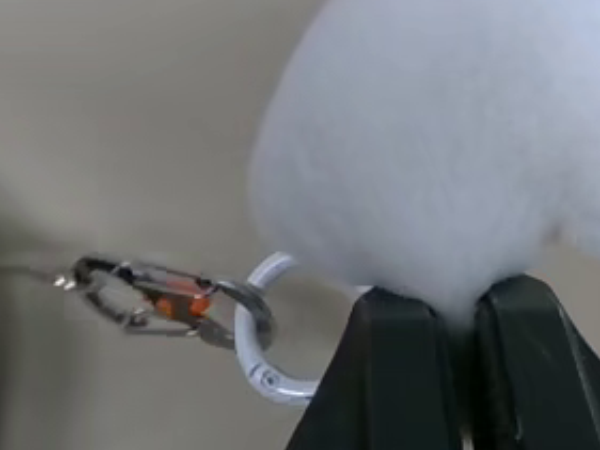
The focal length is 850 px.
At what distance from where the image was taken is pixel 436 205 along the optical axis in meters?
0.085

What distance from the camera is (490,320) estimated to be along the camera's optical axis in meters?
0.076

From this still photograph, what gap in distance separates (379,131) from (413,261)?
0.57 inches

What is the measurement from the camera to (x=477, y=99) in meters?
0.086

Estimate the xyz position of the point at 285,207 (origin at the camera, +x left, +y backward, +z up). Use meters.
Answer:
(0.002, -0.097, 0.002)

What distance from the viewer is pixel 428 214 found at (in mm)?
86

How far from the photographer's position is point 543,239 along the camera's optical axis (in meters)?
0.087

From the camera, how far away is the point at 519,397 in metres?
0.069

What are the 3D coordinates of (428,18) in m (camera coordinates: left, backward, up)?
(-0.014, -0.089, 0.022)

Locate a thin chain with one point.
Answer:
(150, 293)

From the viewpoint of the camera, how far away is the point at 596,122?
85 millimetres

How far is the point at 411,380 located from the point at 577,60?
0.125 ft

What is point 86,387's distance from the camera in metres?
0.157

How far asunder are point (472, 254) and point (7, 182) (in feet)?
0.394

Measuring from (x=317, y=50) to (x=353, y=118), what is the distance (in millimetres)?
12
